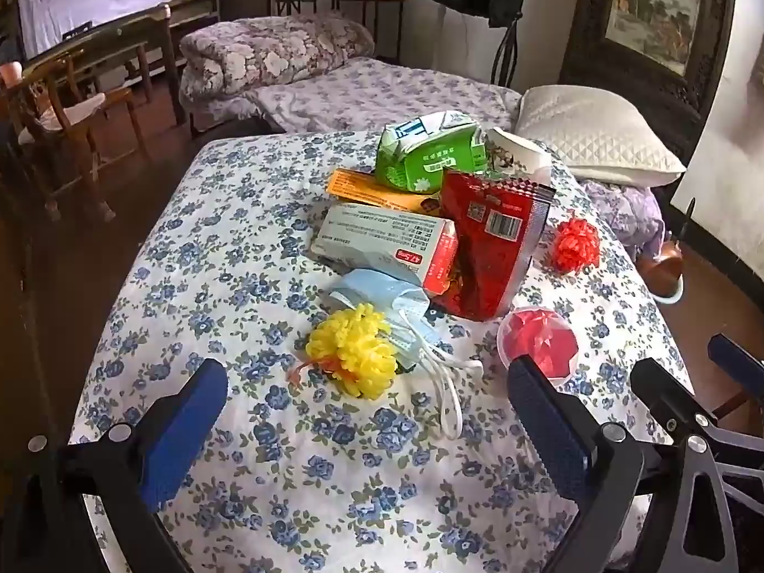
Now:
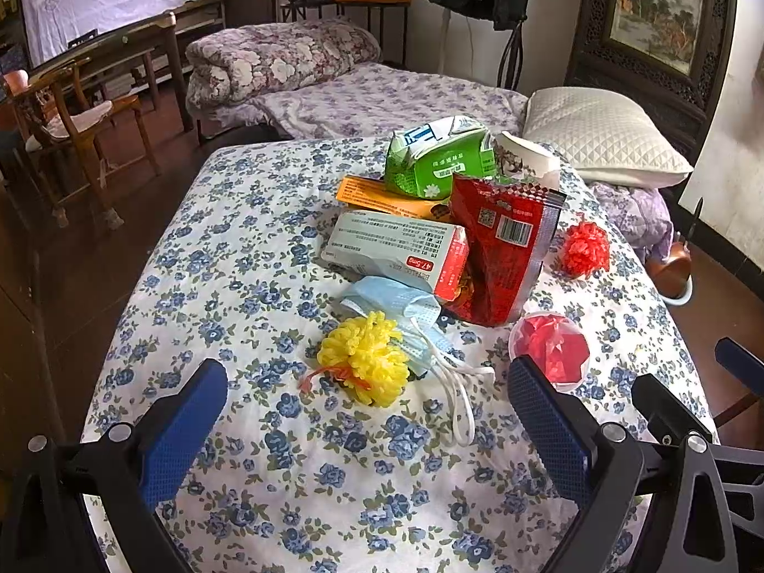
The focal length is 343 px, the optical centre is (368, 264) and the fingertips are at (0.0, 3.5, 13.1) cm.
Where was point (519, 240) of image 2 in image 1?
[508, 234]
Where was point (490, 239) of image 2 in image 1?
[480, 233]
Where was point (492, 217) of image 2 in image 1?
[481, 211]
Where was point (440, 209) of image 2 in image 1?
[430, 203]
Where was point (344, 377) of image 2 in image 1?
[332, 369]
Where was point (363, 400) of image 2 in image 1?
[352, 392]
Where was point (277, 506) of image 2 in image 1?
[265, 498]
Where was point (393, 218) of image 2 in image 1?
[383, 211]
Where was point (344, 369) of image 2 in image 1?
[332, 361]
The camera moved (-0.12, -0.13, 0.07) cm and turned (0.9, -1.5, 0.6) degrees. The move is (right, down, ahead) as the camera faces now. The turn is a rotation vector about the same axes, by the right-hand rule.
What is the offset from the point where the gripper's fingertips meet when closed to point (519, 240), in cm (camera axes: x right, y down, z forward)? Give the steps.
Same point in image 1: (508, 234)
Lens distortion: small
Without the rotation = (508, 234) rotated by (-0.9, 1.5, -0.6) degrees = (518, 238)
Disparity in y = 238 - 240 = -2 px, too small to triangulate
Depth by eye ≈ 18.0 cm
Right of the camera ≈ 8.5 cm
Down from the camera ≈ -1.4 cm
From the fingertips = (right, down, depth) - fingertips = (8.5, -1.4, 18.0) - (0.0, 3.5, 13.1) = (8.5, -4.9, 4.9) cm
If I closed now, would that point be between the fingertips? no
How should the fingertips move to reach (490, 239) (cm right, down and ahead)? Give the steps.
Same point in image 1: (480, 233)
Lens distortion: small
Without the rotation = (480, 233) rotated by (-0.9, 1.5, -0.6) degrees = (490, 237)
Disparity in y = 237 - 239 = -2 px, too small to triangulate
Depth by eye ≈ 19.0 cm
Right of the camera ≈ 7.1 cm
Down from the camera ≈ -1.5 cm
From the fingertips = (right, down, depth) - fingertips = (7.1, -1.5, 19.0) - (0.0, 3.5, 13.1) = (7.1, -5.0, 5.9) cm
If I closed now, would that point be between the fingertips? no
